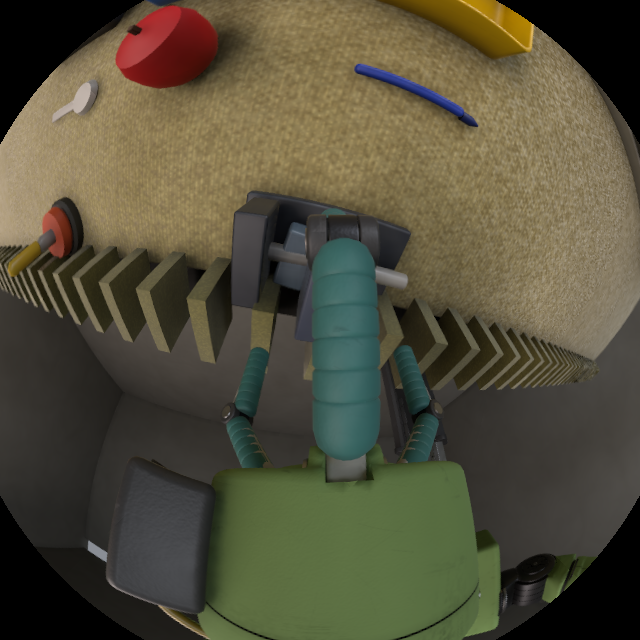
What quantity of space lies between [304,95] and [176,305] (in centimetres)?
22.1

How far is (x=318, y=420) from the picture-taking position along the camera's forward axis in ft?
0.126

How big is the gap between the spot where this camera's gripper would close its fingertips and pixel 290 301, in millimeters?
139

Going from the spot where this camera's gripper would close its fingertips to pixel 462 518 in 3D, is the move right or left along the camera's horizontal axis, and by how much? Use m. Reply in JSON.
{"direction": "right", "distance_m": 0.023}

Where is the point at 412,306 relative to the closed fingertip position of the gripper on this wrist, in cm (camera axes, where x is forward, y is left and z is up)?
(9.9, -9.6, 1.5)

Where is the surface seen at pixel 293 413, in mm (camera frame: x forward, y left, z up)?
(2340, 302, -1065)

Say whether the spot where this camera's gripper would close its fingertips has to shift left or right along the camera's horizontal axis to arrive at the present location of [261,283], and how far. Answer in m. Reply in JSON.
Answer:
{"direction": "left", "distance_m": 0.050}

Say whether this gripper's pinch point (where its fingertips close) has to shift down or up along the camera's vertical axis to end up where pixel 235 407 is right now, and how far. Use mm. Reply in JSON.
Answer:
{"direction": "down", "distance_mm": 49}

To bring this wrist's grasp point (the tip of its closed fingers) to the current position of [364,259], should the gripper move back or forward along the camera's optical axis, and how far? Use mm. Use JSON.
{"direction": "back", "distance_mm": 89}

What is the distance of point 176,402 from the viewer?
236.3 centimetres

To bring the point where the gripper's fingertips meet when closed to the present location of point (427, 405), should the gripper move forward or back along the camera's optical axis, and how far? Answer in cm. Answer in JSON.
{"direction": "back", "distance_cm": 2.3}

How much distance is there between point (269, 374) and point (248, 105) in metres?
1.828

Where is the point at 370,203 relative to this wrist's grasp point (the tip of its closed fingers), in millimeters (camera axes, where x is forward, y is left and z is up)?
(31, -35, 96)

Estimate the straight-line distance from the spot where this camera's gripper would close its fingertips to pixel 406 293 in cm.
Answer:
13.1

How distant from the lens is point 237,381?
73.97 inches

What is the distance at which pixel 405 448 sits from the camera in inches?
3.39

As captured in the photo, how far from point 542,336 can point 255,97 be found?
576 mm

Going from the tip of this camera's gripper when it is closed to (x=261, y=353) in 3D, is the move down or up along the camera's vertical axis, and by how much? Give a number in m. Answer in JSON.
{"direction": "down", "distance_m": 0.023}

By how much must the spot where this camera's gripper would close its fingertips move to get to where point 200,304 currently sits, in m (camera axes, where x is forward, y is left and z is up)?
(0.018, 0.097, 0.011)

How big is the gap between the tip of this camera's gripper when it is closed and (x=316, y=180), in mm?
112
